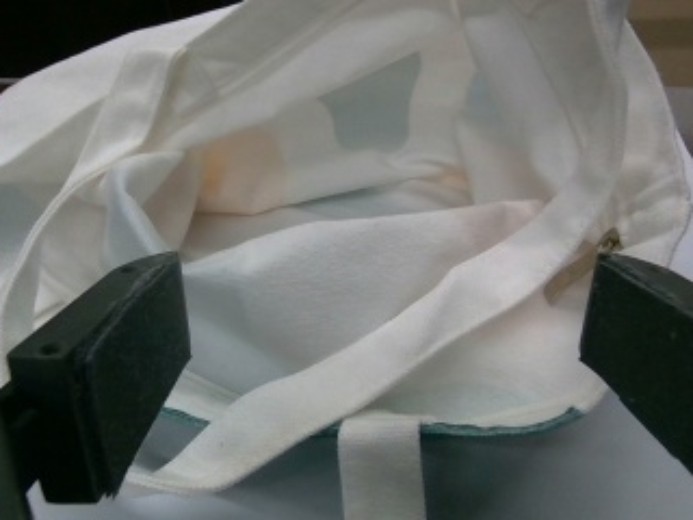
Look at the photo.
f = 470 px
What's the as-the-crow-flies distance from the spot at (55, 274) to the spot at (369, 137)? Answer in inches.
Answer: 7.3 inches
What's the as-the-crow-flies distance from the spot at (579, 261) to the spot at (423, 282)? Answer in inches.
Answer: 2.3 inches
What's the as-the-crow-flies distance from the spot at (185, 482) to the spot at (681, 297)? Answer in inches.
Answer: 5.4 inches
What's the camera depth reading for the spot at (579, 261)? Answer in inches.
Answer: 6.9 inches
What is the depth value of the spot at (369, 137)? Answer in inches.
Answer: 11.6 inches
